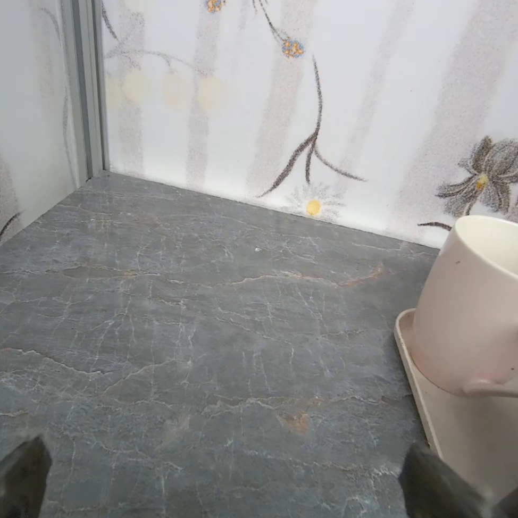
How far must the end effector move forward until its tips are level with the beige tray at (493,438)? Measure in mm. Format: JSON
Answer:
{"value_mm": 86}
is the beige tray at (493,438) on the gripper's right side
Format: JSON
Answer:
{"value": true}
